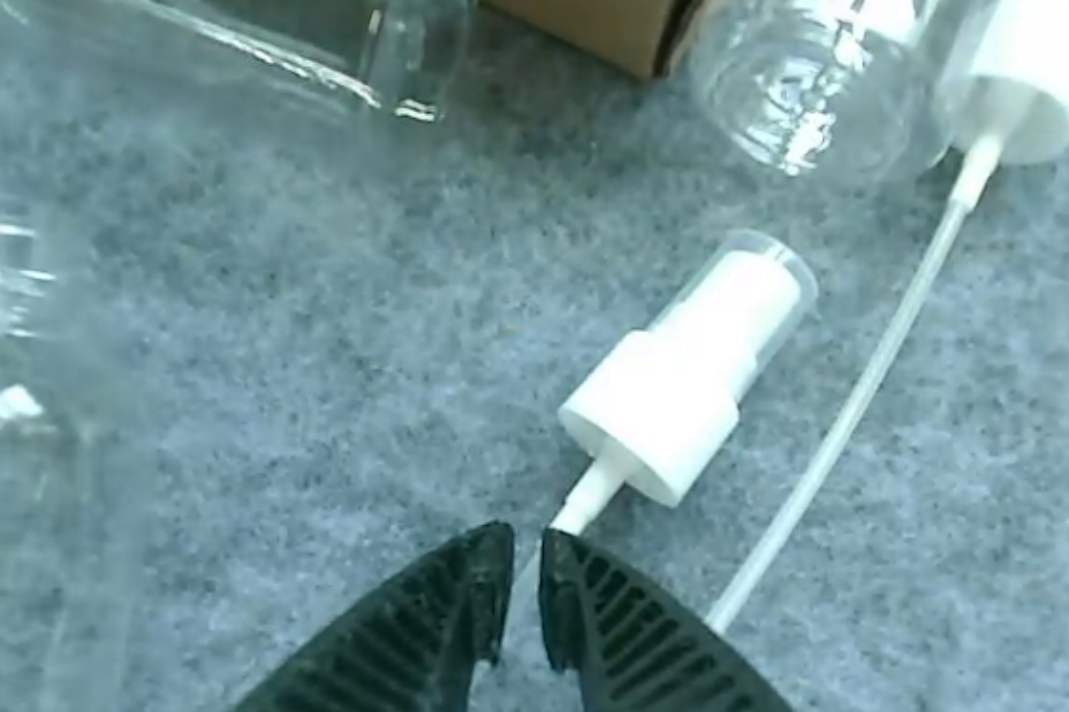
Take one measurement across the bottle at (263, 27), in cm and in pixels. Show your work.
Actual span ≈ 7.0 cm
Edge pixels: (57, 27), (467, 27)
Apparent span = 467 - 57 = 410 px
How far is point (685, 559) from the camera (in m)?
0.138
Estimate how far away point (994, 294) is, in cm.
14.8
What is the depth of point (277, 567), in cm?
13.3
